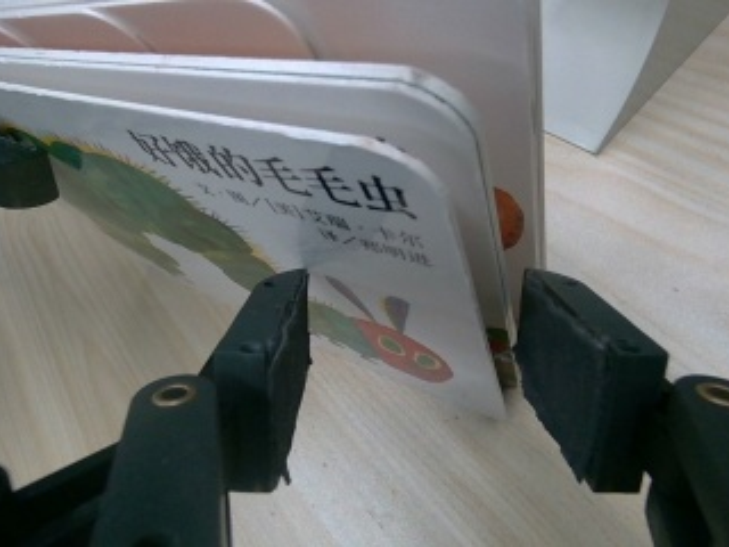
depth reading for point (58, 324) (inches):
9.6
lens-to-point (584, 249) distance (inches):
6.8
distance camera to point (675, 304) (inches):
6.1
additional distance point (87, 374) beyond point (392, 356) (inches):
2.6
